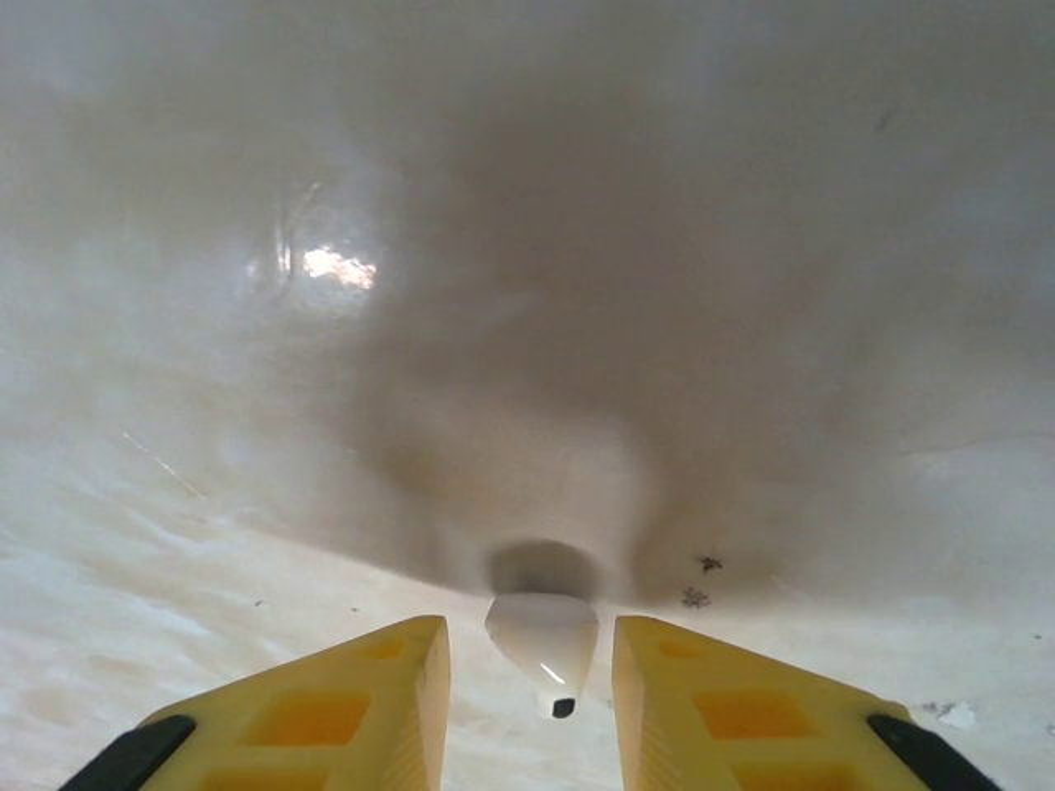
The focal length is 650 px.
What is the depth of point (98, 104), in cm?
6.2
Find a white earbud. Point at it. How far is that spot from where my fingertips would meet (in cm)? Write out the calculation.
Where the fingertips would meet: pixel (532, 647), depth ≈ 9.3 cm
White earbud: pixel (544, 633), depth ≈ 9.3 cm
Forward = object depth − fingertip depth = 9.3 − 9.3 = 0.0 cm
Right of the fingertips ≈ 0.2 cm
Down from the fingertips ≈ -0.2 cm
Total distance = √(forward² + right² + down²) = √(0.0² + 0.2² + (-0.2)²) = 0.3 cm
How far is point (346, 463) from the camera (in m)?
0.09
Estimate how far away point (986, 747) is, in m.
0.11
